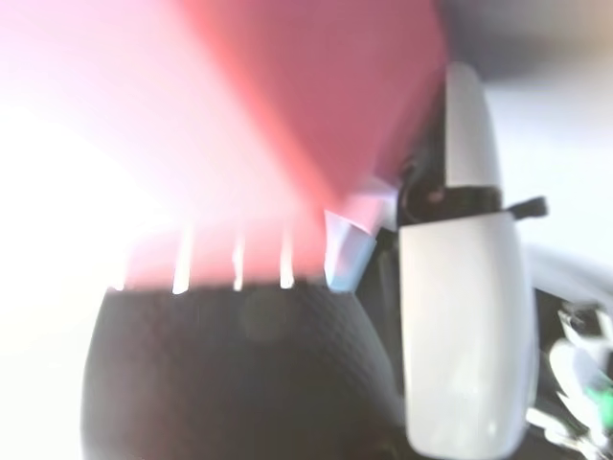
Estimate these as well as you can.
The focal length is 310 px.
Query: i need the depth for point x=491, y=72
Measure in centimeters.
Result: 9.3cm.
